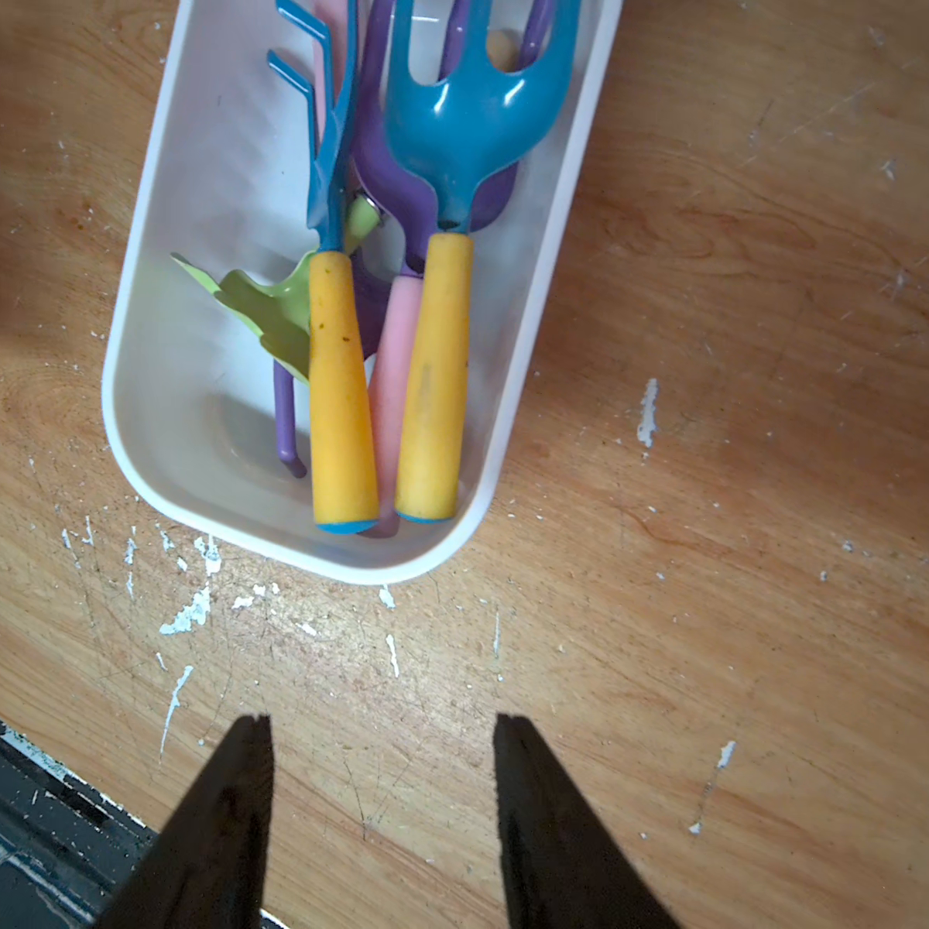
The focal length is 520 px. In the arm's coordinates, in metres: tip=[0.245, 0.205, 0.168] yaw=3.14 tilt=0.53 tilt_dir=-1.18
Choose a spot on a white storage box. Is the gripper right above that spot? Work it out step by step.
White storage box: at (221, 201)
Going straight down, the gripper lands at: (471, 577)
Error right in the picture ≈ -0.113 m
Error up in the picture ≈ 0.165 m
Picture right, in the arm's axes = (cos(yaw), sin(yaw)) = (cos(3.14), sin(3.14)) = (-1.000, 0.002)
Picture up, in the arm's axes = (-sin(yaw), cos(yaw)) = (-0.002, -1.000)
Move = error right × picture right + error up × picture up = -0.113 × (-1.000, 0.002) + 0.165 × (-0.002, -1.000) = (0.113, -0.165) m
New position = tip + move = (0.245, 0.205) + (0.113, -0.165) = (0.358, 0.040) m
Length of the move = √(0.113² + (-0.165)²) = 0.200 m
Lined up (within 0.02 m)? 0.200 ≥ 0.02, so no
